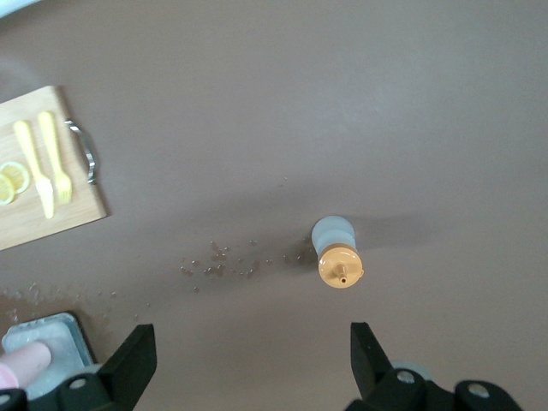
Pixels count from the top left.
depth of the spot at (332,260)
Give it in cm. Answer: 40.7 cm
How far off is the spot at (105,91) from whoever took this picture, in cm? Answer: 56.0 cm
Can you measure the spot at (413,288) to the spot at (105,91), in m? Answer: 0.624 m
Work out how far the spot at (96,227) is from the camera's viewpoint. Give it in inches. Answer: 23.9 in
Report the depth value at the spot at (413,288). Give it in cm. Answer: 56.2 cm
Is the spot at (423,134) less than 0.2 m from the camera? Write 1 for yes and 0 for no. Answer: 0
